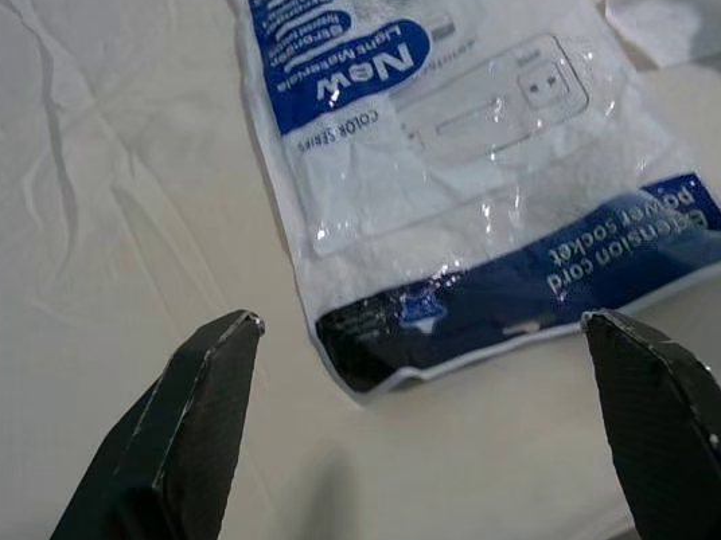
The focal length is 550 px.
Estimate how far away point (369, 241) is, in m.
0.255
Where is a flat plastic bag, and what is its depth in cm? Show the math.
Location: (471, 180)
Edges: (270, 181), (636, 75)
Apparent size = sqrt((636 - 270)**2 + (181 - 75)**2) = 381 px
Actual size ~ 18.6 cm
Distance from the camera = focal length * actual size / apparent size = 550 * 18.6 / 381 = 26.9 cm
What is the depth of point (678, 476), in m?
0.074
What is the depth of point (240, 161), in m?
0.293
